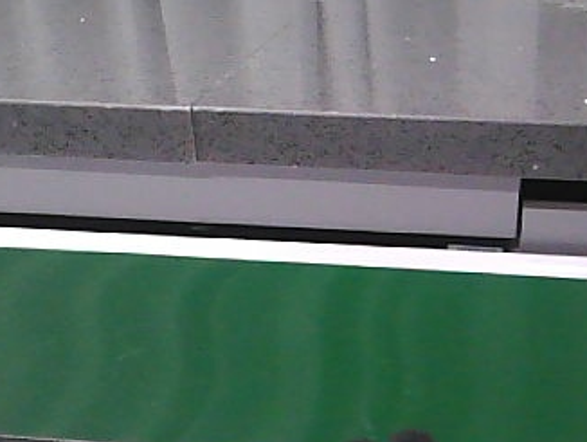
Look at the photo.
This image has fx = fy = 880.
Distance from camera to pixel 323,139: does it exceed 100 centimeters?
No.
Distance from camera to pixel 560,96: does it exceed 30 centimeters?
Yes.
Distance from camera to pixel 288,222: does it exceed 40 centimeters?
Yes.
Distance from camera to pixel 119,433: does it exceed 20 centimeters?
Yes.
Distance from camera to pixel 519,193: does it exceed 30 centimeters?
Yes.
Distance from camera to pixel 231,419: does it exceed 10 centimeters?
Yes.
